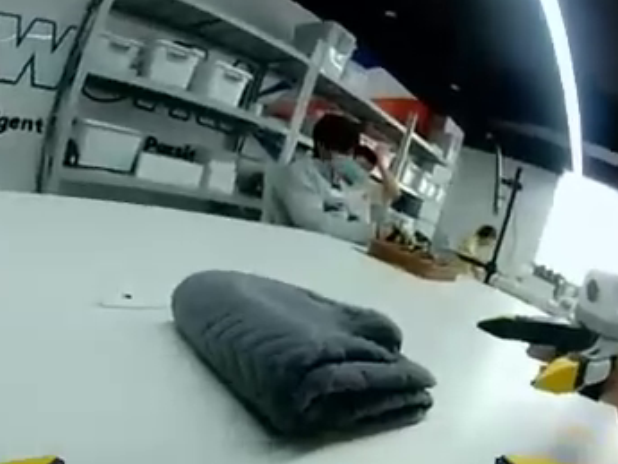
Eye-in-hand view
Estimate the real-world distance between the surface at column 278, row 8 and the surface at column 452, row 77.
2.20 metres.
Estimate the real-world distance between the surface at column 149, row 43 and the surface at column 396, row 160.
2.66 metres.
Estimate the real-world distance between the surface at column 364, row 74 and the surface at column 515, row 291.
2.23 metres.
